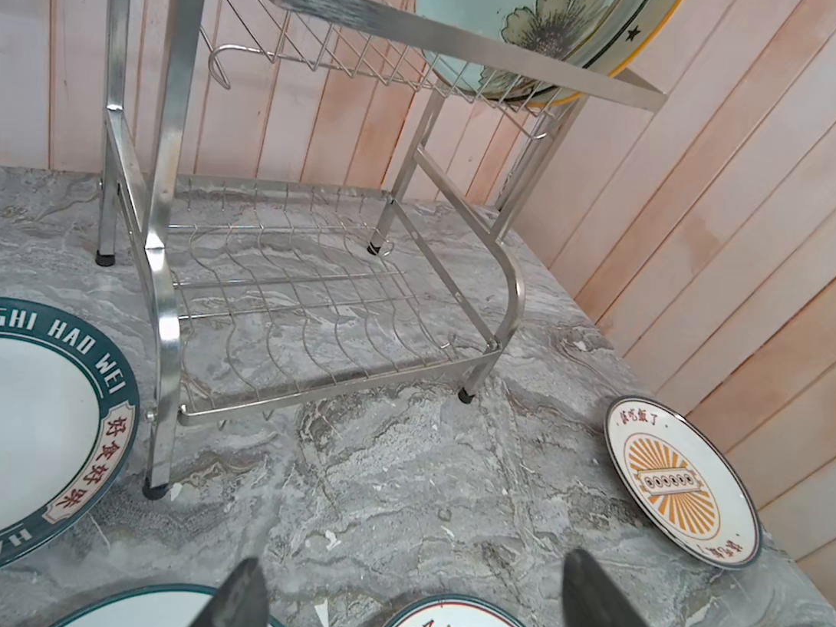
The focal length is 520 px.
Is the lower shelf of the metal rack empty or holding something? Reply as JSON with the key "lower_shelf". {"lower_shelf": "empty"}
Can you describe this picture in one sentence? A silver metal rack stands on a grey marbled surface beside pinkish wood-panelled walls, with several decorated plates around it.
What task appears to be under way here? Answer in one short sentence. Plates seem to be getting sorted onto a rack.
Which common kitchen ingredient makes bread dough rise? Yeast
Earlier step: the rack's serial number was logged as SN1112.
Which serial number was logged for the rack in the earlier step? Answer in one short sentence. The logged serial number was SN1112.
What offset, measured in the gripper's frame, separates the fingertips from the dish rack at pixel column 410, row 21? I need it in inches. Answer in JSON. Positive means right and down and forward. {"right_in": -0.1, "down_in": -3.2, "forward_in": 7.0}
